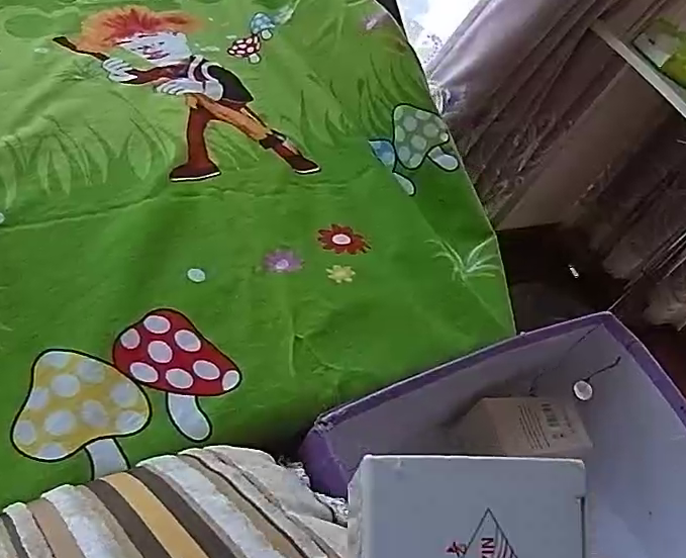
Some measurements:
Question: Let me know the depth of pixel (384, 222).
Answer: Roughly 435 millimeters from the viewpoint.

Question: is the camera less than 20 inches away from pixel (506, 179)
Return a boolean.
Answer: false

